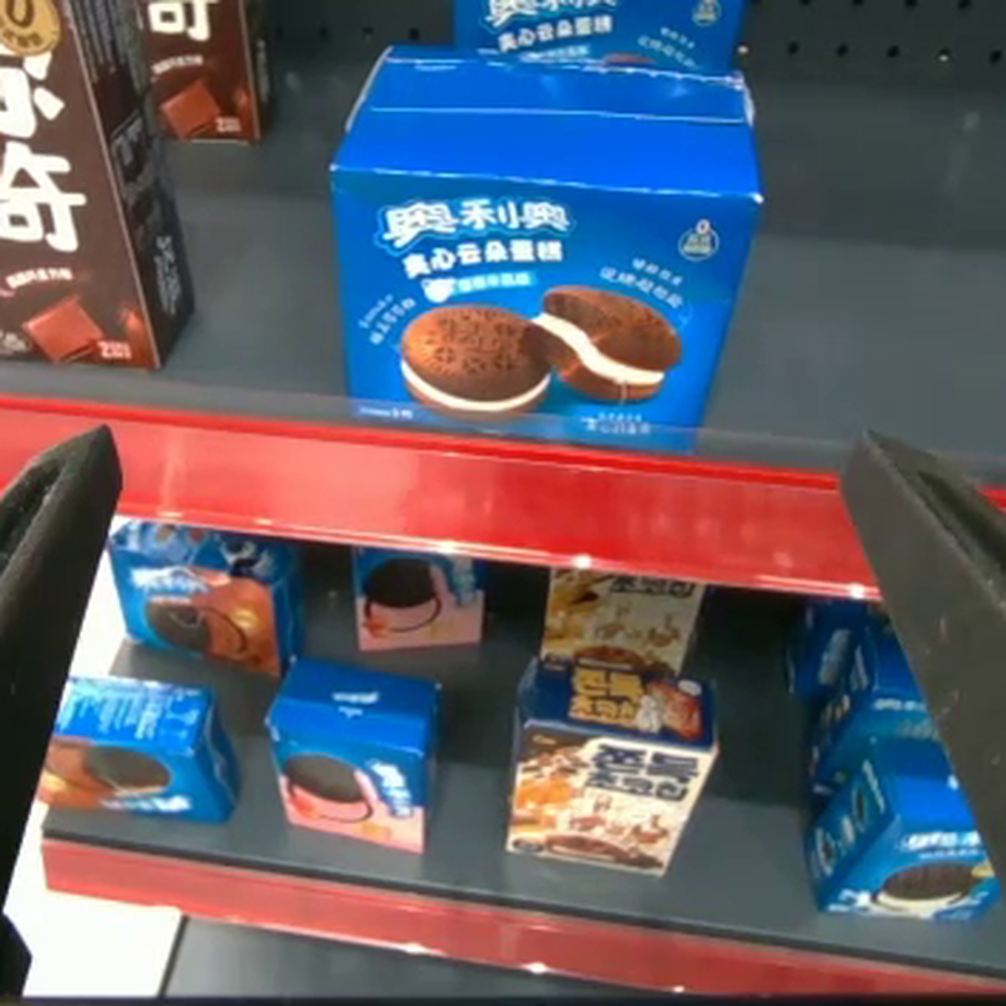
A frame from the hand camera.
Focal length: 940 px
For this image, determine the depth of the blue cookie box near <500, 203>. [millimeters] 249 mm
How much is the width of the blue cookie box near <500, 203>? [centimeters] 11.0 cm
